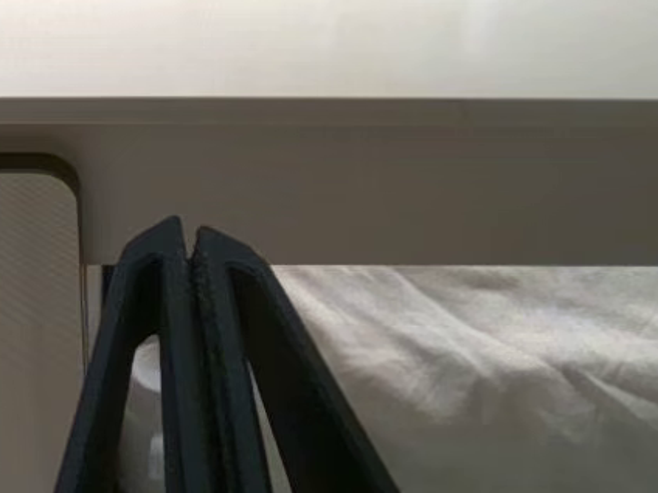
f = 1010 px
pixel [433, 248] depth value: 53 cm
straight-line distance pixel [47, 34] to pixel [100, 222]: 9 cm
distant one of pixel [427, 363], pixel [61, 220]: pixel [427, 363]
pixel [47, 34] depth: 47 cm
